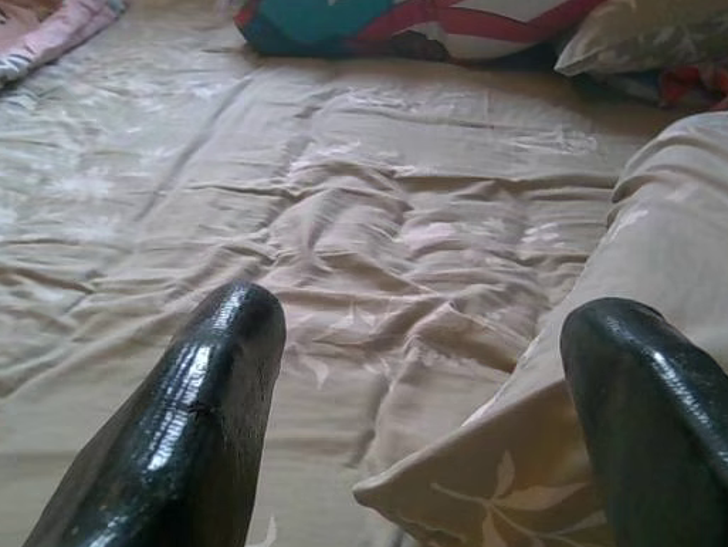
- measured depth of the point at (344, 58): 108.2 centimetres
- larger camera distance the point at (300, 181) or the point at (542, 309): the point at (300, 181)
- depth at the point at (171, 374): 7.1 centimetres
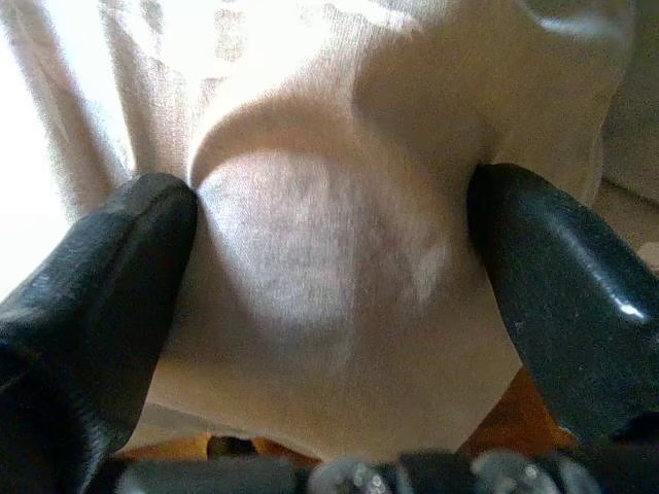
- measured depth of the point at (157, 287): 7.4 centimetres
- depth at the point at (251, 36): 8.1 centimetres
